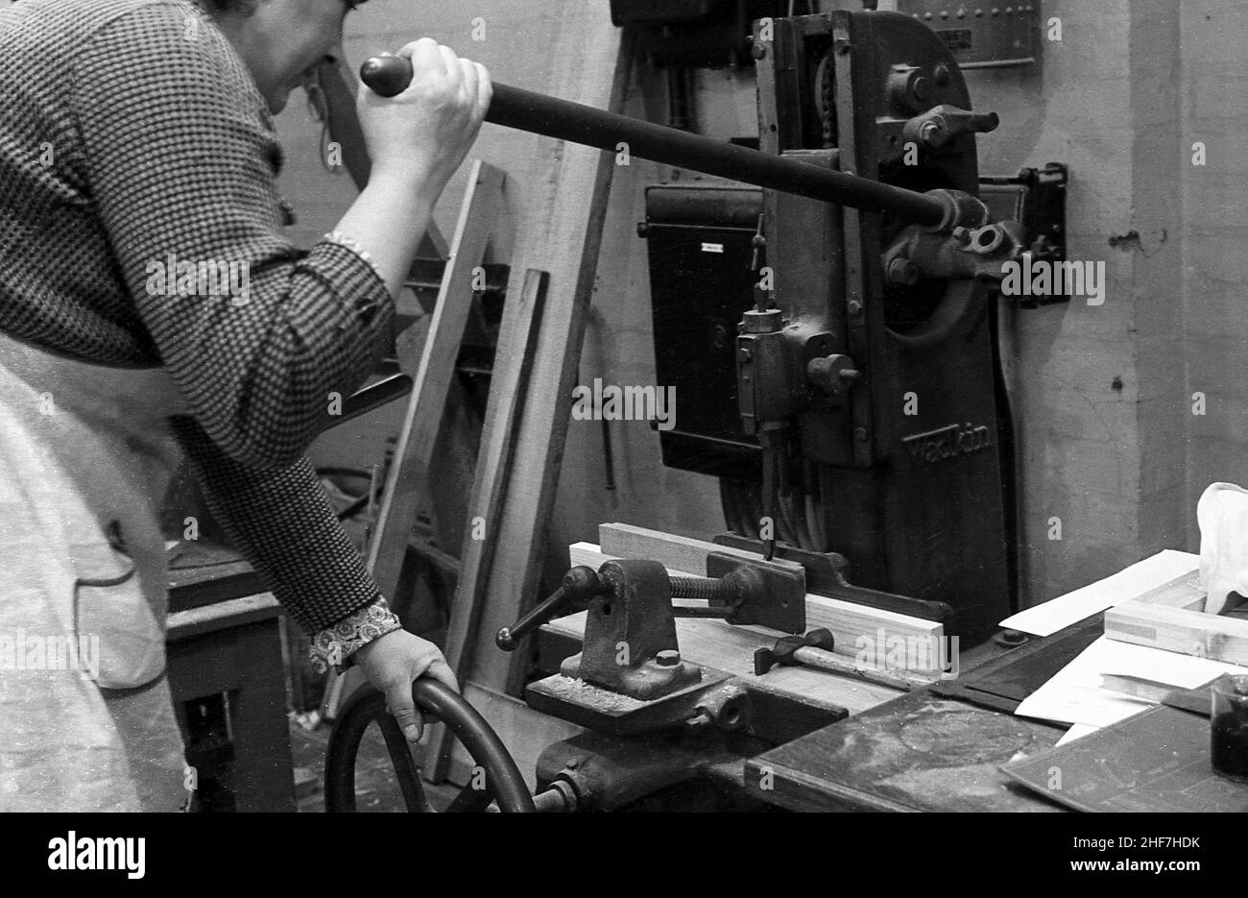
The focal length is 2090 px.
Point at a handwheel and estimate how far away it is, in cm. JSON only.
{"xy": [402, 757], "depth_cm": 238.8}
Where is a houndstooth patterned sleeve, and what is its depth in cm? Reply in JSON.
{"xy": [286, 537], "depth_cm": 248.5}
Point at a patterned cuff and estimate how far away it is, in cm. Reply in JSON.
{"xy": [352, 635], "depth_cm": 248.4}
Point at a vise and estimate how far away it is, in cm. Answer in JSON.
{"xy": [649, 648], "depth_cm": 257.3}
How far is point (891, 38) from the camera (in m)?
2.894
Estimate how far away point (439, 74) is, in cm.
209.8
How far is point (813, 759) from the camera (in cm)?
225.9
